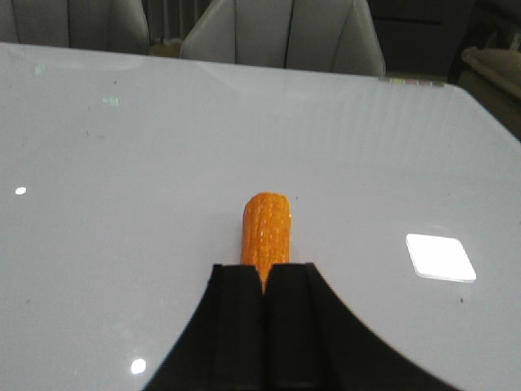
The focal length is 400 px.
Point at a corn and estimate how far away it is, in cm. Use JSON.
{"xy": [265, 230], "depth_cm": 32.7}
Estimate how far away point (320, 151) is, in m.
0.553
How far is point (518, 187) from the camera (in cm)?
50.7
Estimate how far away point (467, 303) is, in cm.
33.5
